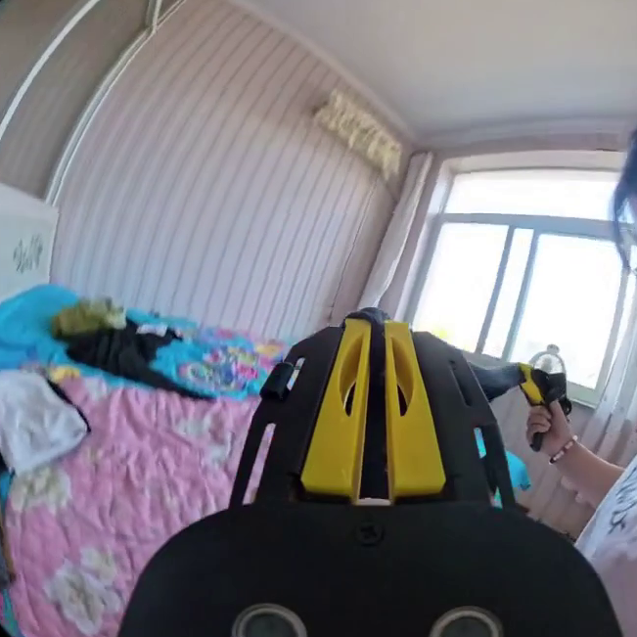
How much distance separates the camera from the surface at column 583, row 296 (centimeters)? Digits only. 174.3
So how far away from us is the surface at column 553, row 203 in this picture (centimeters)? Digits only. 210.7
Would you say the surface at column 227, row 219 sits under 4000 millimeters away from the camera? yes
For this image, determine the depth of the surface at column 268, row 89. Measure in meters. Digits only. 2.226
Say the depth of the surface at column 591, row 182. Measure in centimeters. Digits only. 173.0
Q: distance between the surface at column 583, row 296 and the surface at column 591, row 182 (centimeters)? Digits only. 137.3
